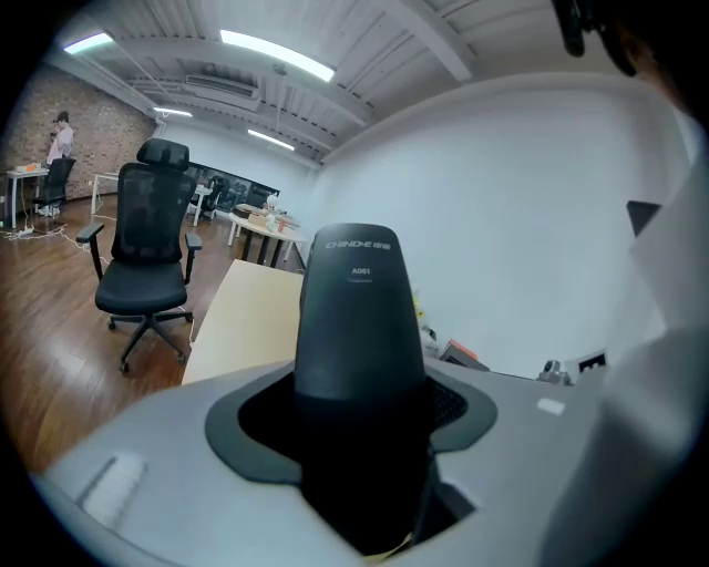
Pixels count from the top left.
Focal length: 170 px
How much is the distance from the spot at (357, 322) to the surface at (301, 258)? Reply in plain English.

Straight line: 146.1 inches.

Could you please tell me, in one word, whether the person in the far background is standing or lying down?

Standing

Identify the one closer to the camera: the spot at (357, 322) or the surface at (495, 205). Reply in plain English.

The spot at (357, 322) is nearer.

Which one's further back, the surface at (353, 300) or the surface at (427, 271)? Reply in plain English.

The more distant is the surface at (427, 271).

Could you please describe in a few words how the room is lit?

Bright overhead strip lights

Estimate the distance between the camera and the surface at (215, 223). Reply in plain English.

I'd say 132.0 inches.

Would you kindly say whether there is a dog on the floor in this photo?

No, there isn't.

